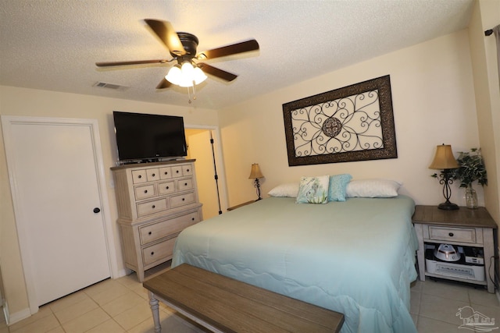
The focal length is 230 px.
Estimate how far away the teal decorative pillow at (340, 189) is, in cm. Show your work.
Endpoints: (340, 174), (340, 201)
Actual span ≈ 32.7 cm
Apparent span = 201 - 174 = 27 px
Distance = focal length · actual span / apparent span = 230 · 32.7 / 27 = 278.6 cm
